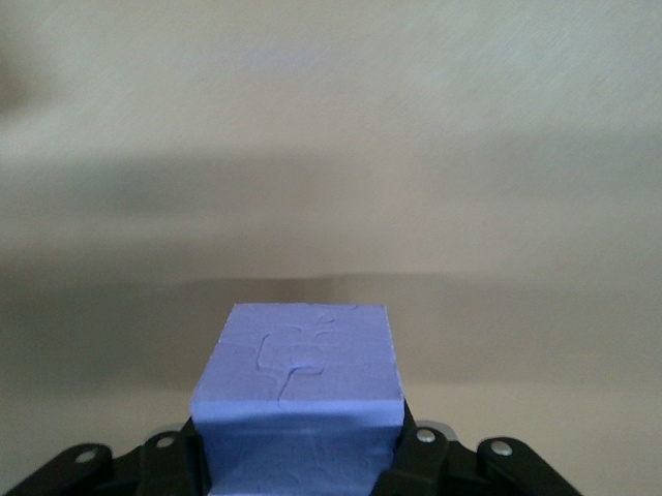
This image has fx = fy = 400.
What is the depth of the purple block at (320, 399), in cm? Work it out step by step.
True size: about 5.9 cm
Opposite edges: (191, 399), (402, 399)
Size in the image = 402 - 191 = 211 px
Distance from the camera = focal length * true size / size in the image = 400 * 5.9 / 211 = 11.2 cm
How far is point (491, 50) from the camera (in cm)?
18.7
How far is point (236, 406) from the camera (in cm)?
10.9
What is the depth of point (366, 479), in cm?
11.8
